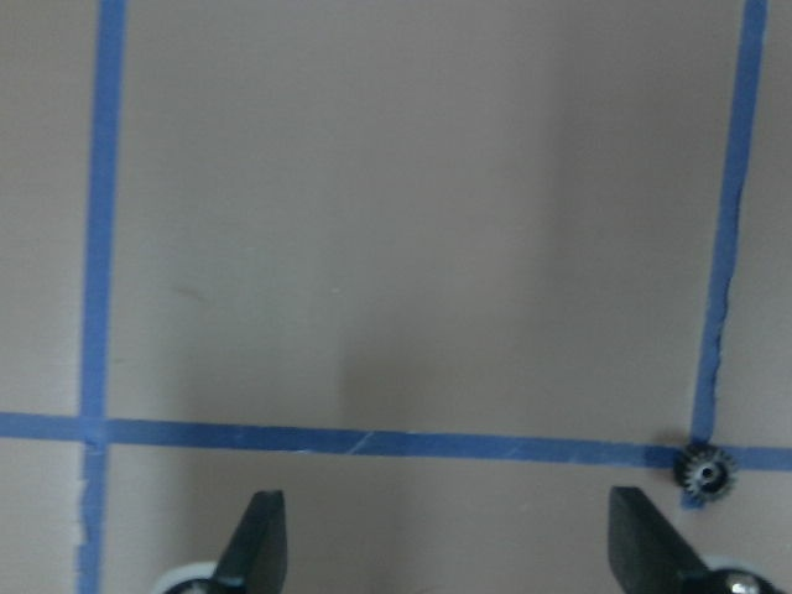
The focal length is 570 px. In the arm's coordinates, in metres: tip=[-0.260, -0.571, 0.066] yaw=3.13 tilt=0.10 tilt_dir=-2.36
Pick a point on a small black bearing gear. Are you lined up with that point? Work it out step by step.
Small black bearing gear: pixel (705, 470)
Where the gripper would land: (420, 435)
Gap right in the image ≈ 0.117 m
Gap up in the image ≈ -0.019 m
Image right, in the arm's axes = (cos(yaw), sin(yaw)) = (cos(3.13), sin(3.13)) = (-1.000, 0.012)
Image up, in the arm's axes = (-sin(yaw), cos(yaw)) = (-0.012, -1.000)
Move = gap right · image right + gap up · image up = 0.117 · (-1.000, 0.012) + (-0.019) · (-0.012, -1.000) = (-0.117, 0.020) m
Target = tip + move = (-0.260, -0.571) + (-0.117, 0.020) = (-0.377, -0.551) m
Length of the move = √((-0.117)² + 0.020²) = 0.119 m
Lined up (within 0.02 m)? 0.119 ≥ 0.02, so no
